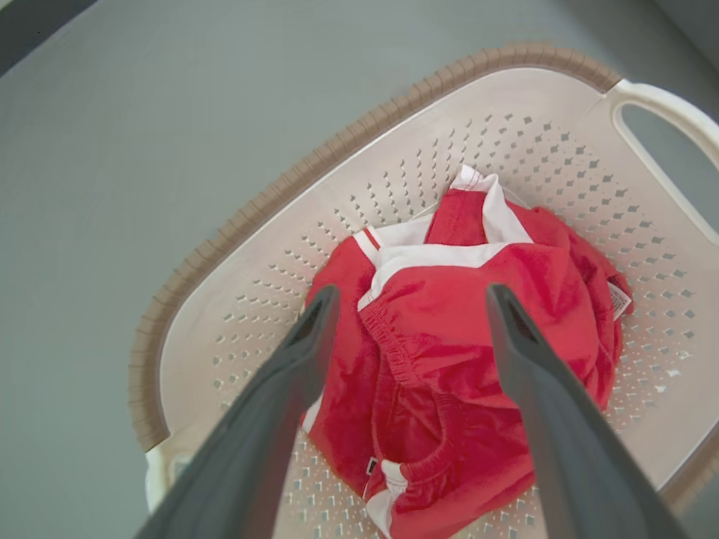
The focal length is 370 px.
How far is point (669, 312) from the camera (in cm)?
21.9
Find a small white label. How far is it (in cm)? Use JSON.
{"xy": [620, 298], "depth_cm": 24.4}
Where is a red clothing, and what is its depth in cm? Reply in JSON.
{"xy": [417, 412], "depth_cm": 20.2}
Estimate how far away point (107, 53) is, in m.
0.30
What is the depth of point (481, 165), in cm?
24.0
